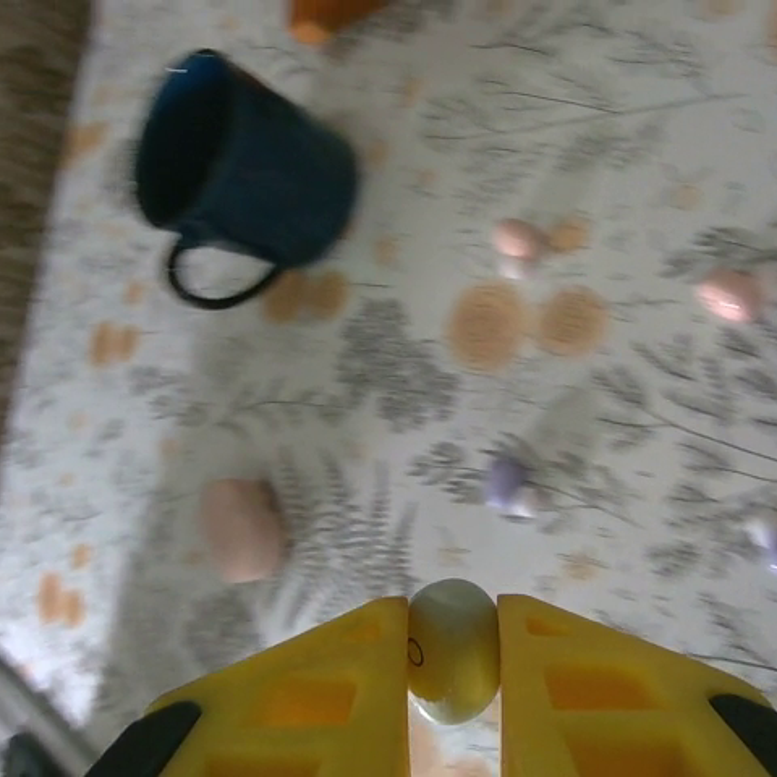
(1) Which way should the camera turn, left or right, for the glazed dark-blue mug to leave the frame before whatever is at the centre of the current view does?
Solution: Right.
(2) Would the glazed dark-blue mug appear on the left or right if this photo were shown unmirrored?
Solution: Left.
